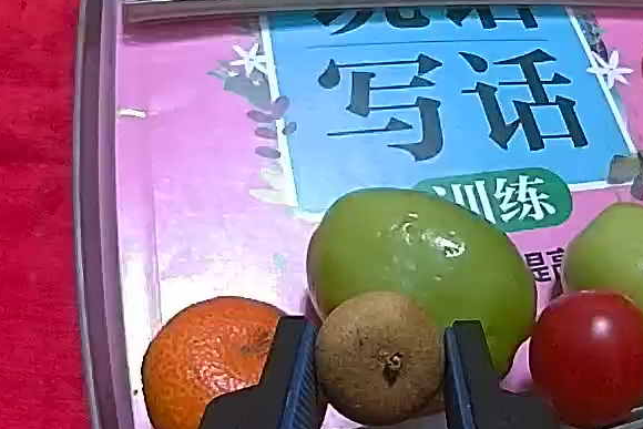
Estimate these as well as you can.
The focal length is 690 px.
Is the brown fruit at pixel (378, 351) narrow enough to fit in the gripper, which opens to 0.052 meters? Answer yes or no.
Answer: Yes
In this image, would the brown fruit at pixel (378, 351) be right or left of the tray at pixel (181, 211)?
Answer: right
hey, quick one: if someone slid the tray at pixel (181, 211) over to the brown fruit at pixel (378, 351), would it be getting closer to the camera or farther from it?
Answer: closer
